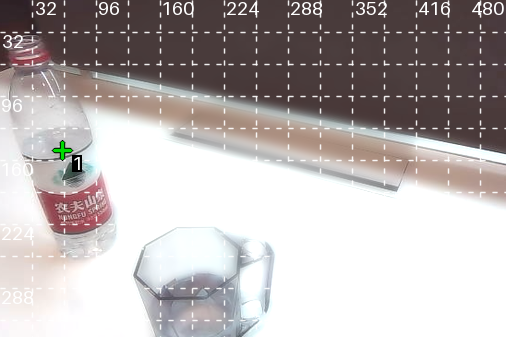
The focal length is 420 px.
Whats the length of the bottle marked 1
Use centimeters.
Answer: I'd say 22.6 cm.
